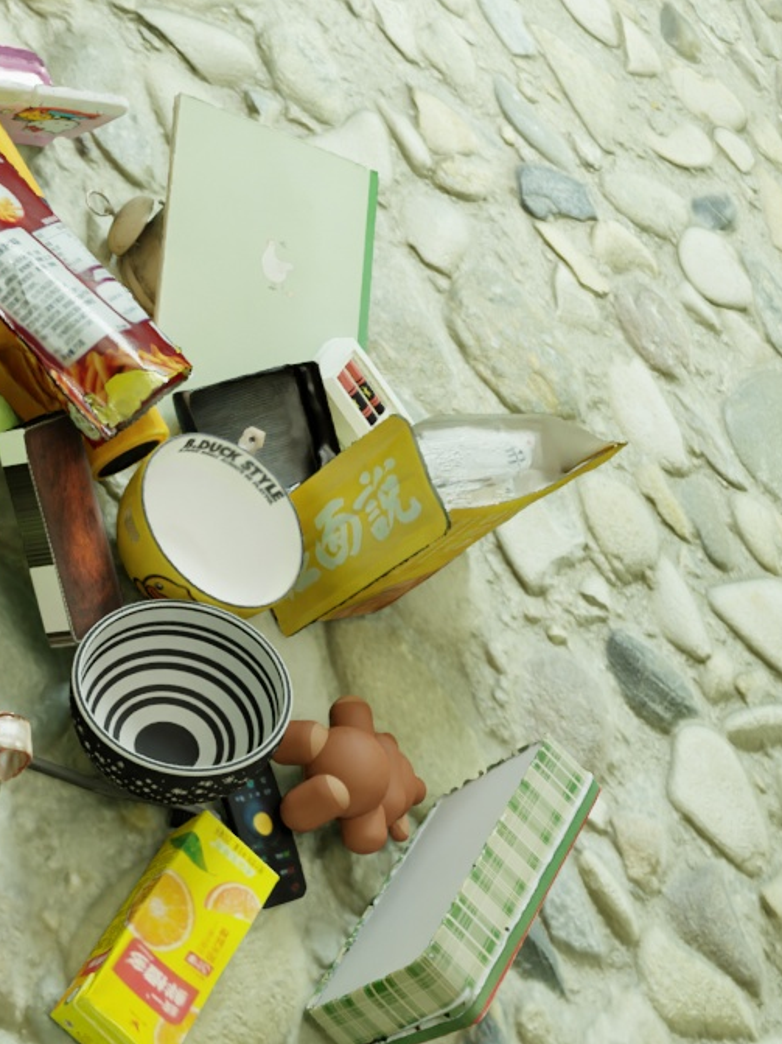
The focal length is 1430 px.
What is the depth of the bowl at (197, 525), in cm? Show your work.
Endpoints: (115, 529), (301, 529)
Actual size ~ 11.3 cm
Size in pixels = 301 - 115 = 186 px
Depth = focal length * actual size / size in pixels = 1430 * 11.3 / 186 = 86.9 cm
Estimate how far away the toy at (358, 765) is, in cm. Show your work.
Endpoints: (352, 695), (352, 852)
Actual size ~ 9.4 cm
Size in pixels = 852 - 695 = 157 px
Depth = focal length * actual size / size in pixels = 1430 * 9.4 / 157 = 85.6 cm
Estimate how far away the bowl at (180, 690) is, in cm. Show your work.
Endpoints: (70, 698), (293, 698)
Actual size ~ 12.3 cm
Size in pixels = 293 - 70 = 223 px
Depth = focal length * actual size / size in pixels = 1430 * 12.3 / 223 = 78.9 cm
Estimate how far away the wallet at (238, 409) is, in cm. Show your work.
Endpoints: (181, 431), (326, 394)
Actual size ~ 9.9 cm
Size in pixels = sqrt((326 - 181)**2 + (431 - 394)**2) = 150 px
Depth = focal length * actual size / size in pixels = 1430 * 9.9 / 150 = 94.4 cm
